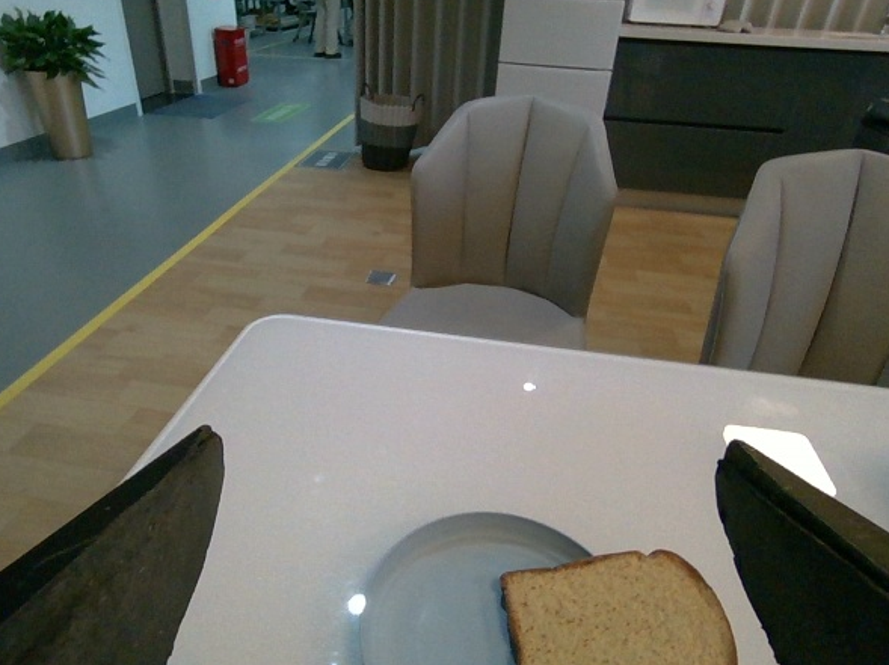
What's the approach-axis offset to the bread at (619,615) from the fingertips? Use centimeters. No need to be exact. Approximately 19cm.
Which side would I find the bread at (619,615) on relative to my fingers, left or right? Right.
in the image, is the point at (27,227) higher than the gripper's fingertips Yes.
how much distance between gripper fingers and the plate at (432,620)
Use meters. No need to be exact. Approximately 0.40m.
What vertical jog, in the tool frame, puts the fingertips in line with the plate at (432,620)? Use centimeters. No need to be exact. Down by 35cm.
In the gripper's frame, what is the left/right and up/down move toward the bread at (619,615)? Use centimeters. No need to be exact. Right by 14cm, down by 32cm.
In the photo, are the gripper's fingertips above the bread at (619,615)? Yes.
